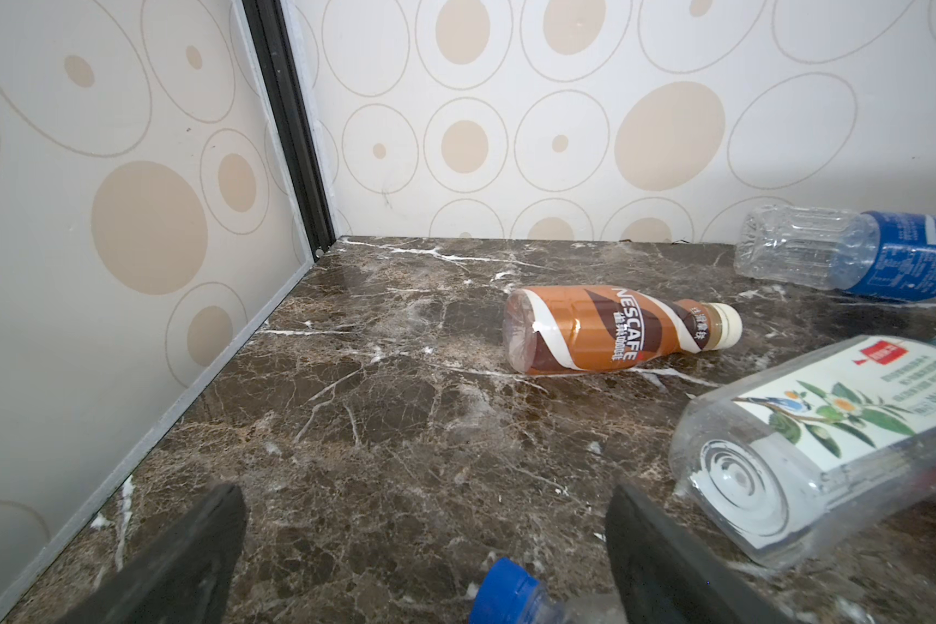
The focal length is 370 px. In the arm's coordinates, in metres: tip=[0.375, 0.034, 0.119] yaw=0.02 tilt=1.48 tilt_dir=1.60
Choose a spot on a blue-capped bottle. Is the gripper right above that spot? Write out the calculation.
Blue-capped bottle: at (508, 593)
Going straight down, the gripper lands: below the image
Gap right in the image ≈ 0.027 m
Gap up in the image ≈ 0.009 m
Image right, in the arm's axes = (cos(yaw), sin(yaw)) = (cos(0.02), sin(0.02)) = (1.000, 0.020)
Image up, in the arm's axes = (-sin(yaw), cos(yaw)) = (-0.020, 1.000)
Move = gap right × image right + gap up × image up = 0.027 × (1.000, 0.020) + 0.009 × (-0.020, 1.000) = (0.027, 0.010) m
Goal = tip + move = (0.375, 0.034) + (0.027, 0.010) = (0.402, 0.044) m
Length of the move = √(0.027² + 0.010²) = 0.029 m
Lined up (within 0.02 m)? 0.029 ≥ 0.02, so no
